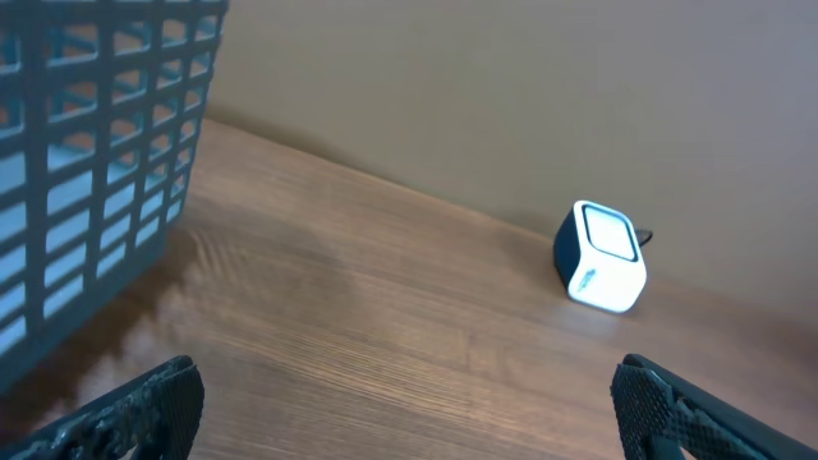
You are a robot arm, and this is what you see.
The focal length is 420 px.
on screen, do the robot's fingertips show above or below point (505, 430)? above
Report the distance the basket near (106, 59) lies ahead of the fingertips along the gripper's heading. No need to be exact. 11 cm
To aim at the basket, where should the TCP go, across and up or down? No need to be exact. 12 cm left; 6 cm up
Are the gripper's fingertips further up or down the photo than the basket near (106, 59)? down
